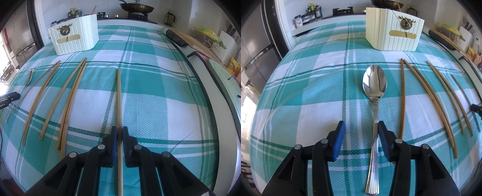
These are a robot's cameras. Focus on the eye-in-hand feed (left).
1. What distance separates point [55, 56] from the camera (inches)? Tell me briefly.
Looks like 10.5 inches.
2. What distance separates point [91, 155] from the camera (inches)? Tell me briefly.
Looks like 2.4 inches.
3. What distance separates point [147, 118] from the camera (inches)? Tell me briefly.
Looks like 5.4 inches.
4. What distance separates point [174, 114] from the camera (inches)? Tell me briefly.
Looks like 5.5 inches.
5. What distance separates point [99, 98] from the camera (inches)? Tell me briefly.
Looks like 6.1 inches.
